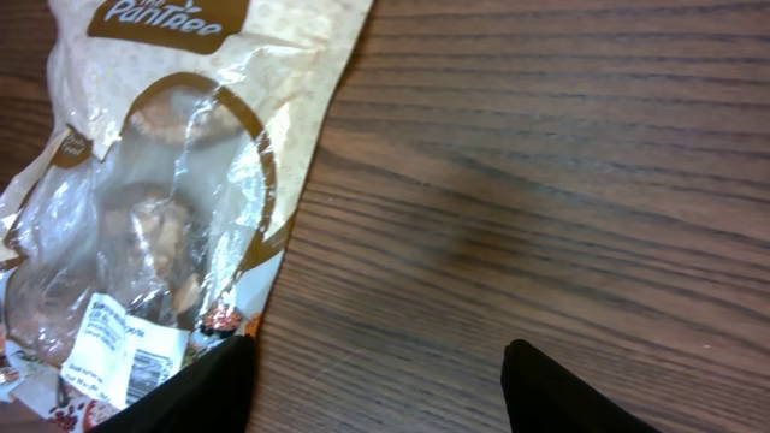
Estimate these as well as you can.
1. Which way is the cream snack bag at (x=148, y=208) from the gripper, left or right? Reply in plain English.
In the photo, the cream snack bag at (x=148, y=208) is found to the left of the gripper.
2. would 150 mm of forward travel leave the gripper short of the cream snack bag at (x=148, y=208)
no
